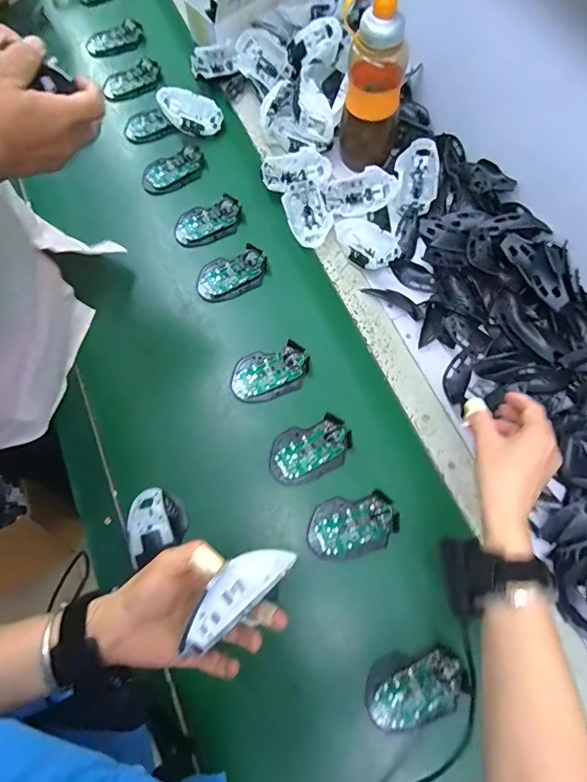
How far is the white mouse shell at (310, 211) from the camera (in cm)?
71.3
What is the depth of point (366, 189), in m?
0.702
